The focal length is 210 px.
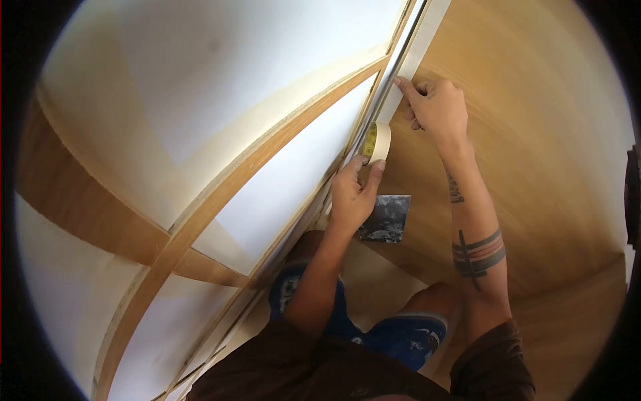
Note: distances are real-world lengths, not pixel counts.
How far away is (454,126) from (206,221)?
28.6 cm

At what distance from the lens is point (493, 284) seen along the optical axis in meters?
0.201

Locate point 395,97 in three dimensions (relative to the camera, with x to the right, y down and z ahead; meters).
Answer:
(0.112, -0.169, 0.304)

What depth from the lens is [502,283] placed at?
0.199m

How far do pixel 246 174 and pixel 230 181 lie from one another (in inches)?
0.51

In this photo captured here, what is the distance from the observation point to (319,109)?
0.491ft

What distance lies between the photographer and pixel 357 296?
2.477 ft

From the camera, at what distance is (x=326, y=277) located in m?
0.363

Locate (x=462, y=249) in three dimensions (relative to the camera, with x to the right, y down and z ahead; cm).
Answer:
(19.6, 7.6, 24.7)

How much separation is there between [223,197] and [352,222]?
0.261m

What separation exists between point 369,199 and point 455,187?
5.73 inches

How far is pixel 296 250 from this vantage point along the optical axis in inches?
22.44

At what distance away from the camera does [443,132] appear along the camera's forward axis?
0.231 metres

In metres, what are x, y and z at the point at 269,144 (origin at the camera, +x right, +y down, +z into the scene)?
(-0.036, -0.032, 0.118)

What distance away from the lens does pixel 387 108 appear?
32.0 cm

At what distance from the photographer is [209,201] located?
9.3 centimetres
